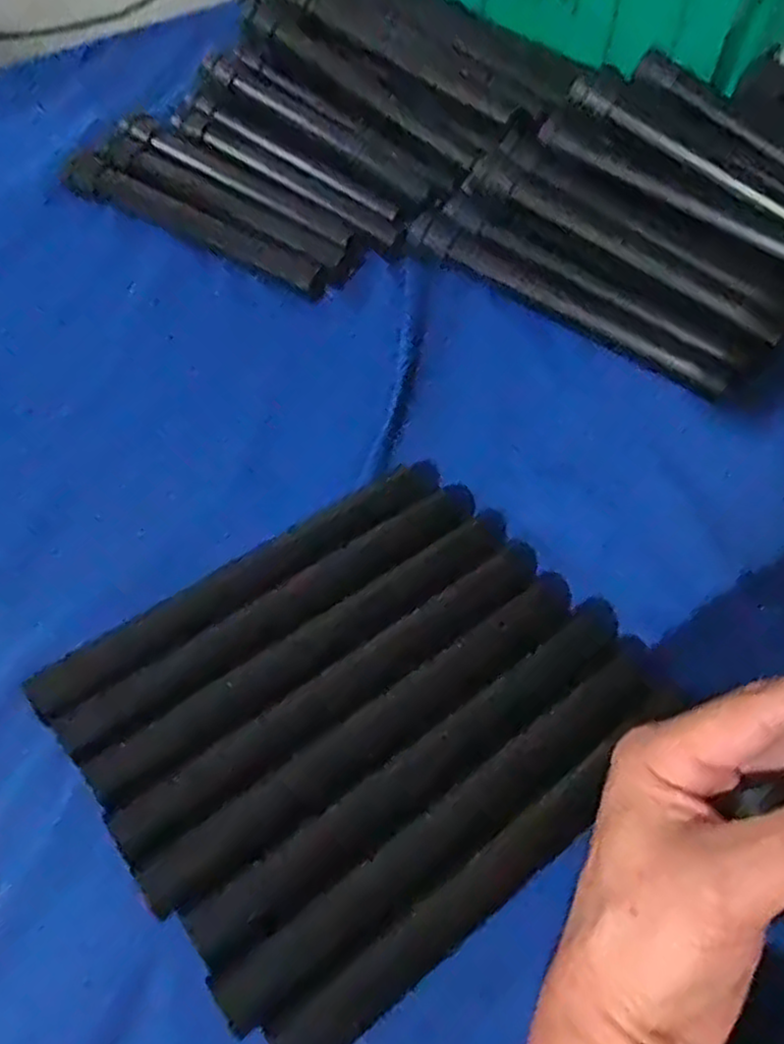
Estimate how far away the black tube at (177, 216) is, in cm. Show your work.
Edge pixels: (67, 164), (323, 289)
Physical size ≈ 21.6 cm
Size in the image = sqrt((323 - 67)^2 + (289 - 164)^2) = 285 px
Focal length ≈ 730 px
Depth = focal length * physical size / size in the image = 730 * 21.6 / 285 = 55.3 cm
